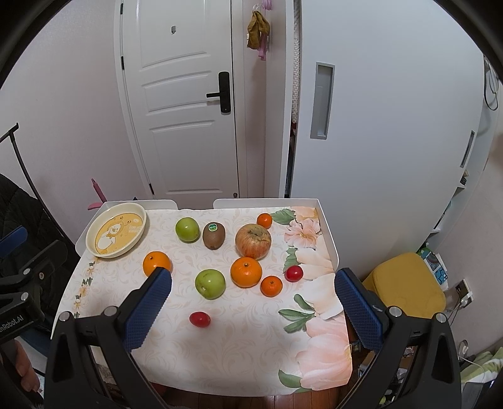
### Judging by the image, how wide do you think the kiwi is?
5.0 centimeters.

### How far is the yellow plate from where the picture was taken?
43.5 centimeters.

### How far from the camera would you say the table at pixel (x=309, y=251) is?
39.6 centimeters.

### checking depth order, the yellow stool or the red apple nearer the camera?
The red apple.

